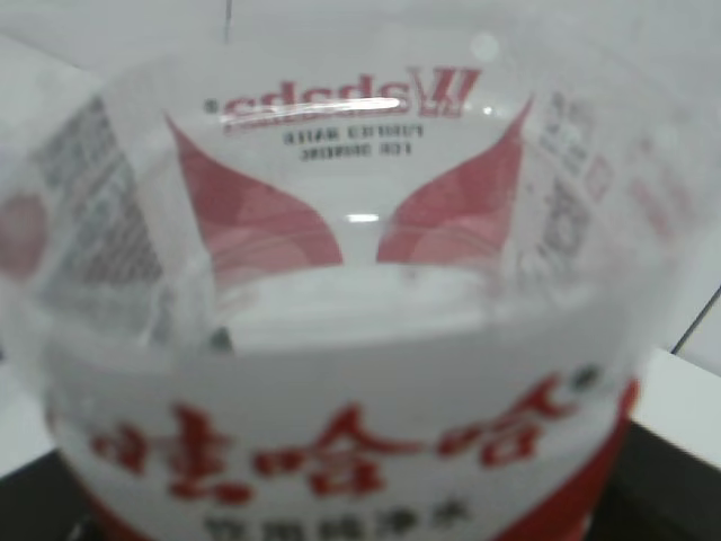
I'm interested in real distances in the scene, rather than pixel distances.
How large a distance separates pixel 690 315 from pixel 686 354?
0.105 feet

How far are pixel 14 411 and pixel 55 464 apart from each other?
0.228m

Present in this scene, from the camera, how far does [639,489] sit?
0.063 metres

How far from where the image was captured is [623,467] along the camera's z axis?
0.069 m

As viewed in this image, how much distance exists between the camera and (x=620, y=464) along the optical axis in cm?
6.9

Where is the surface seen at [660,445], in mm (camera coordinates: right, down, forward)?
(40, 26, 74)

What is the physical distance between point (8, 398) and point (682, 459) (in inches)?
11.23

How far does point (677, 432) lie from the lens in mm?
330

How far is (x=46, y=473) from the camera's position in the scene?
0.070m

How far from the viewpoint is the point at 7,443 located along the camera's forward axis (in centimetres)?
24.5

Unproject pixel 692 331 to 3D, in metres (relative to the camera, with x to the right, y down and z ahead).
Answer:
(0.224, 0.056, 0.380)

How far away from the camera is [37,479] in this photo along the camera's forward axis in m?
0.068

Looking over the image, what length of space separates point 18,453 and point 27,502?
0.220m

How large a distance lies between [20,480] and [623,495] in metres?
0.071

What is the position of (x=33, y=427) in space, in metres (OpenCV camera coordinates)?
(-0.150, 0.081, 0.253)

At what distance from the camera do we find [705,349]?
0.382m

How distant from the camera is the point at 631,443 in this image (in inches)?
2.99
